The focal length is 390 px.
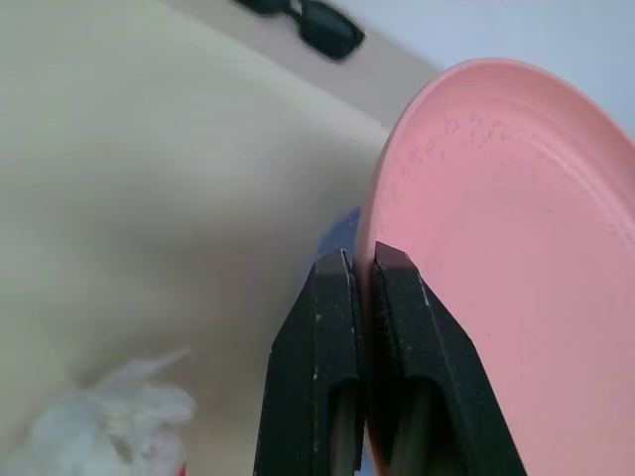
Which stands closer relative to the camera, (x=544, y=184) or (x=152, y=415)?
(x=152, y=415)

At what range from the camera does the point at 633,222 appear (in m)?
0.191

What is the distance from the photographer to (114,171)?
7.78 inches

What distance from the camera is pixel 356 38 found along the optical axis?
1.265ft

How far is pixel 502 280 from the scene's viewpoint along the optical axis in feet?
0.468

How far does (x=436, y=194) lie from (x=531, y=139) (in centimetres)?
7.0

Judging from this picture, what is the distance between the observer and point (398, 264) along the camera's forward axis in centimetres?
7.9

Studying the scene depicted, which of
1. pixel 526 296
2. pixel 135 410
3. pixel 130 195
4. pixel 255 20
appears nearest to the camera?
pixel 135 410

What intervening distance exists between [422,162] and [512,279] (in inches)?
2.24

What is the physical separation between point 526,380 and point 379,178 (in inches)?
3.58

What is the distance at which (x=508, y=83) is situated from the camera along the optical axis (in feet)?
0.503

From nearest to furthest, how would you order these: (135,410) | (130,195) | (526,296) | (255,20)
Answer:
(135,410), (526,296), (130,195), (255,20)

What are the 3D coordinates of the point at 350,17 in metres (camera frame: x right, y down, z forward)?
(0.046, -0.259, 0.457)

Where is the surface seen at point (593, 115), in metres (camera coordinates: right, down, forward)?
(0.125, -0.054, 0.172)

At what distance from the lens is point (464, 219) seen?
0.469 feet

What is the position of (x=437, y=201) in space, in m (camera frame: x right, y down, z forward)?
(0.044, -0.013, 0.137)

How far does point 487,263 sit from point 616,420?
80 mm

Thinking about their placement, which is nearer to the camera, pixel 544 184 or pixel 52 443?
pixel 52 443

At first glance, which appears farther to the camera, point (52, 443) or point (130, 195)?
point (130, 195)

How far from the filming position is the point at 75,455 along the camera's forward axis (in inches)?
4.34

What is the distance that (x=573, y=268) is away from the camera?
6.65 inches

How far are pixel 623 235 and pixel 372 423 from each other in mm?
189

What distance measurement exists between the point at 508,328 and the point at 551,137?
97 mm
